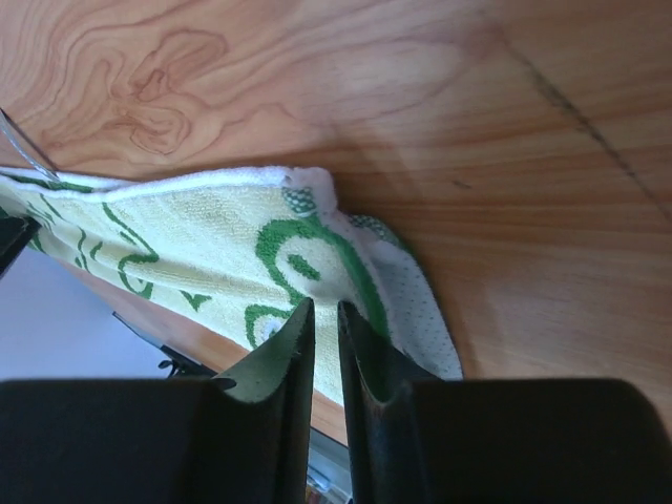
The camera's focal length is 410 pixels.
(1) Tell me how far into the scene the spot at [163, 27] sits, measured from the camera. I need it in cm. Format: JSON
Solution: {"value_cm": 9.2}
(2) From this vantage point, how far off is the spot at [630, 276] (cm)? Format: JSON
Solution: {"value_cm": 7.2}
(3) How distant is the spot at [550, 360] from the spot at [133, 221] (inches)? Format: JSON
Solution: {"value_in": 7.4}
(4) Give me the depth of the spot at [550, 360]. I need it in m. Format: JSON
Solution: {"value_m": 0.104}
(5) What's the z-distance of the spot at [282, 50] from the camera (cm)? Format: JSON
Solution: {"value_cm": 7.8}
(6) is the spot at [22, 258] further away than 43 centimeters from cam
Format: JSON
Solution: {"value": true}
